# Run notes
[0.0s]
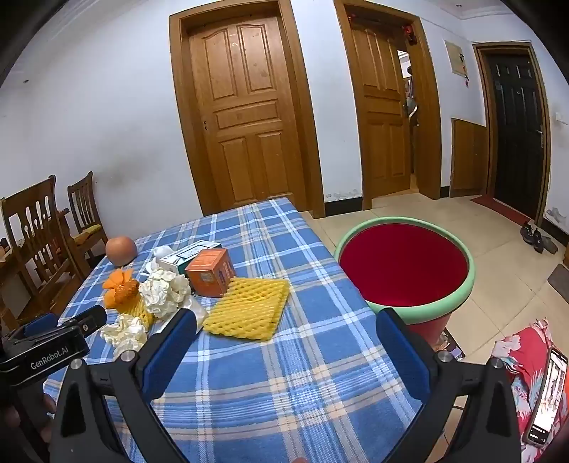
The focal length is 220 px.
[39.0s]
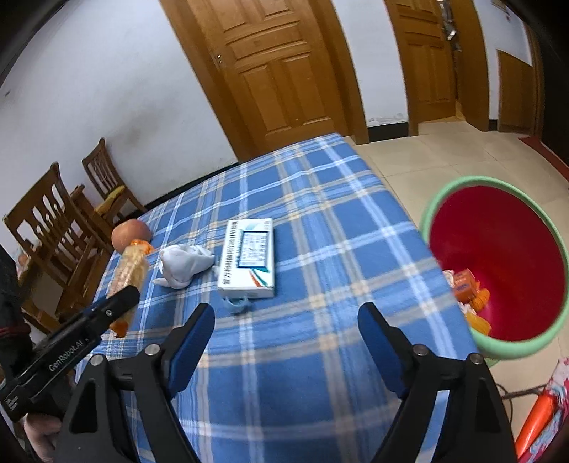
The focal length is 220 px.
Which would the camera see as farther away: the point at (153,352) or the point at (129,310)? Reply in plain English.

The point at (129,310).

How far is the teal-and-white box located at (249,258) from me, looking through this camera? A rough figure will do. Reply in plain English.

20 cm.

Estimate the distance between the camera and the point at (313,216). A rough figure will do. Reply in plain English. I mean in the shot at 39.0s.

Looks like 24 cm.

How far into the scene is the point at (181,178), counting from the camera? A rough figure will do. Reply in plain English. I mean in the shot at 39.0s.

The camera is 158 cm from the point at (181,178).

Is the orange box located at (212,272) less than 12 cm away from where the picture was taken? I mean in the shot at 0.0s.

No

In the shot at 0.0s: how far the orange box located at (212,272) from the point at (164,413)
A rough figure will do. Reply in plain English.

Just about 17 cm.

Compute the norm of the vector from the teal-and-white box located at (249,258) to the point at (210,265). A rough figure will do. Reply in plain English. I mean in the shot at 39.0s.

Somewhere around 7 cm.

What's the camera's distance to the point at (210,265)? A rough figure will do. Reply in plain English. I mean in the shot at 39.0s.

That's 24 cm.

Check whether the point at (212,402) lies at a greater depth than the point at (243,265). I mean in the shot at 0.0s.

No

